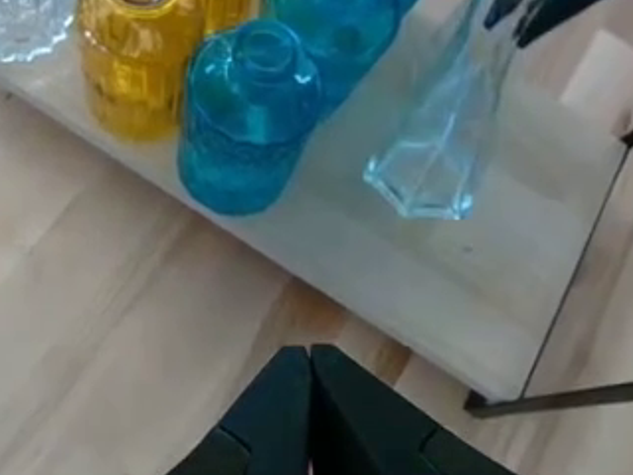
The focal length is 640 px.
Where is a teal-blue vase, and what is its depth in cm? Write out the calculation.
Position in the image: (254, 82)
Edges: (185, 110), (313, 125)
Size in the image = √((313 − 185)² + (125 − 110)²) = 129 px
True size ≈ 5.7 cm
Distance = focal length × true size / size in the image = 640 × 5.7 / 129 = 28.3 cm
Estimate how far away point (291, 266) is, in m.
0.35
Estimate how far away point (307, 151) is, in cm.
37.4
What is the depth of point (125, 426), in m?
0.35
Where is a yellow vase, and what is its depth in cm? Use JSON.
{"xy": [139, 12], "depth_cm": 27.4}
